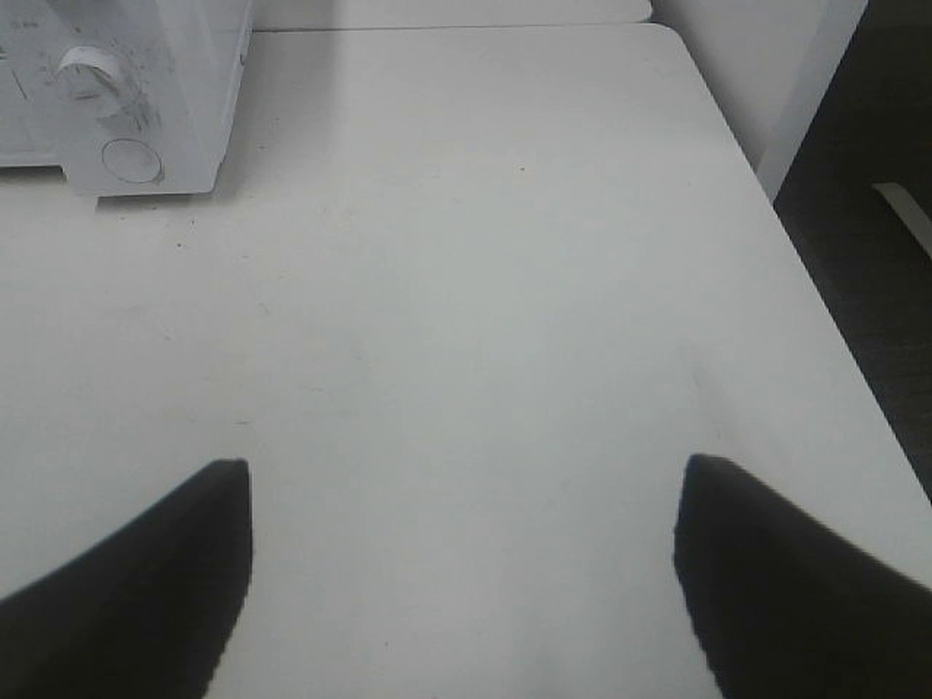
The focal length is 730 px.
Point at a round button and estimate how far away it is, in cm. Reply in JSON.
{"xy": [131, 160], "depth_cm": 48.1}
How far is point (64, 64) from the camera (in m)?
0.411
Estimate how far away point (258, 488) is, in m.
0.383
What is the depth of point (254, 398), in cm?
41.9
